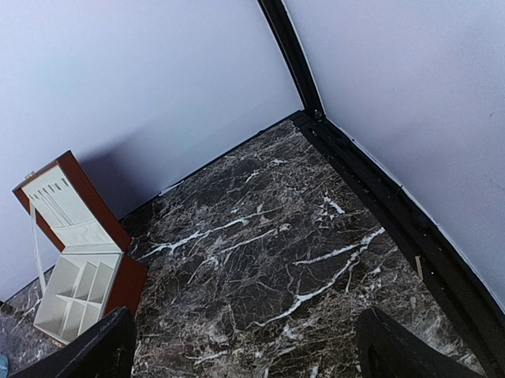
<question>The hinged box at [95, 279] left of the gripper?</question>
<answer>Yes</answer>
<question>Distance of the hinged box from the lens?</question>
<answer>16.1 inches</answer>
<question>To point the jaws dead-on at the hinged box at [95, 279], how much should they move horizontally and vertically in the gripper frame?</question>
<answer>Left 10.4 inches, down 9.1 inches</answer>
